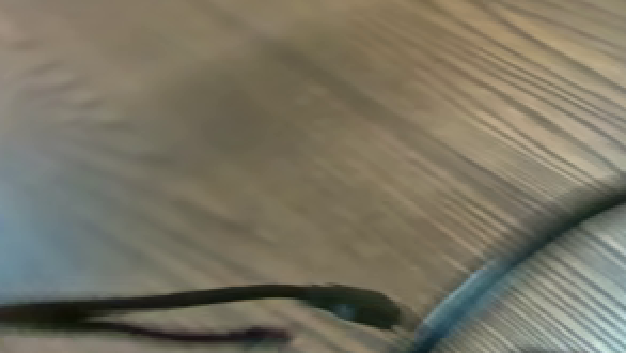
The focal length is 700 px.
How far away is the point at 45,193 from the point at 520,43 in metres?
0.311

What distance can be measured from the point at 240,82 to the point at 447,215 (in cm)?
15.6

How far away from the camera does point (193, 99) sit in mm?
424

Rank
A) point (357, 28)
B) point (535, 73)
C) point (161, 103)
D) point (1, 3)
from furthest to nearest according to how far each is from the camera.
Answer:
point (1, 3) > point (161, 103) > point (357, 28) > point (535, 73)

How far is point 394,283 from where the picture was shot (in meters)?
0.321

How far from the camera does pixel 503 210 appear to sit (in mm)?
303

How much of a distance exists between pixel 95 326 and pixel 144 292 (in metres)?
0.037

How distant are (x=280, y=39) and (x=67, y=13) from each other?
19.3cm

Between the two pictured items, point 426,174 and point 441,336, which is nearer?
point 441,336

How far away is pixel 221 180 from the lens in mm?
394

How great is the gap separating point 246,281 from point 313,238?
0.043m

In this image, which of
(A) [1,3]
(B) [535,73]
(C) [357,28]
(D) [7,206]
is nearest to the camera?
(B) [535,73]

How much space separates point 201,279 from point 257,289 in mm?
37

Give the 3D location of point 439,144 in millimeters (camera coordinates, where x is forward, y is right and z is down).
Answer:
(330, 61, -15)

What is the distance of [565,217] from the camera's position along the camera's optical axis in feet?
0.944

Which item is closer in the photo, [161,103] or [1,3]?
[161,103]

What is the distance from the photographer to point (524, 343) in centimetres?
28.1

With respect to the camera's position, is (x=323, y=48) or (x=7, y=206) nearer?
(x=323, y=48)

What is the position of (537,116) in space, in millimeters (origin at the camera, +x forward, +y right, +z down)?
(309, 104, -28)

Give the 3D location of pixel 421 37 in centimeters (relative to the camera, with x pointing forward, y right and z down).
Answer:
(35.4, 5.7, -7.2)

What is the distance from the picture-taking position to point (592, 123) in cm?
29.4

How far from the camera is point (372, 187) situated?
13.47 inches

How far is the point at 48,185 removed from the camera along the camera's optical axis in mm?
466
